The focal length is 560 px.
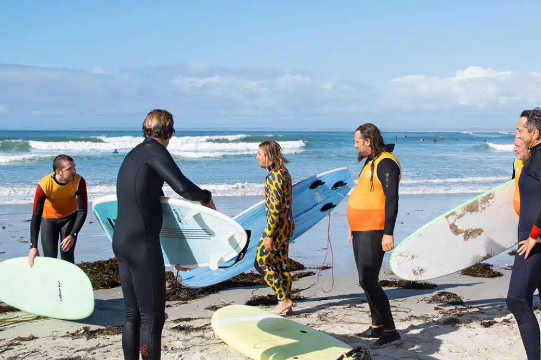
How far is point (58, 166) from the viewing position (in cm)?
496

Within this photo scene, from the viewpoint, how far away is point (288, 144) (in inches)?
1514

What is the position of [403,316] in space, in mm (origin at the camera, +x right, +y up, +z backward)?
(1202, -1235, -5052)

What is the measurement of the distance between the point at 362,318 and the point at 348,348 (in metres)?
1.18

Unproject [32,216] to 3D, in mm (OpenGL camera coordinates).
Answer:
(-1950, -299, -4773)

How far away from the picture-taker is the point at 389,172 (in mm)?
3929

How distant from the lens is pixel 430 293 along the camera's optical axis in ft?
19.2

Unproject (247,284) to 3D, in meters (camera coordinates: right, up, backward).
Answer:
(-0.26, -1.18, -6.41)

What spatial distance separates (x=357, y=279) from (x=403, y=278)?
188 centimetres

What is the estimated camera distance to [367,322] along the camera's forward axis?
4883mm

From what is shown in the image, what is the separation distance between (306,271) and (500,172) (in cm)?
1558

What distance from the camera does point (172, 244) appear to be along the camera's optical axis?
11.6 ft

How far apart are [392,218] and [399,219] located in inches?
257

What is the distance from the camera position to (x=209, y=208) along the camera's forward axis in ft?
11.3

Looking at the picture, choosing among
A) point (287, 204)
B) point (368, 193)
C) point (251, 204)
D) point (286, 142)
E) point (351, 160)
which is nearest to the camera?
point (368, 193)

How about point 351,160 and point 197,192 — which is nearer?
point 197,192

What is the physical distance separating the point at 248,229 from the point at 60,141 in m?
35.5

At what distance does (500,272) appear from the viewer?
22.1ft

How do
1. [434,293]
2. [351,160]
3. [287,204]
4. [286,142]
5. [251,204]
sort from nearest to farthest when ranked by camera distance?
[287,204]
[434,293]
[251,204]
[351,160]
[286,142]

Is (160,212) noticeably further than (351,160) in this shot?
No

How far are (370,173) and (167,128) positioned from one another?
1623 millimetres

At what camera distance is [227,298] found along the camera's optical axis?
231 inches

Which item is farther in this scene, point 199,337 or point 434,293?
point 434,293
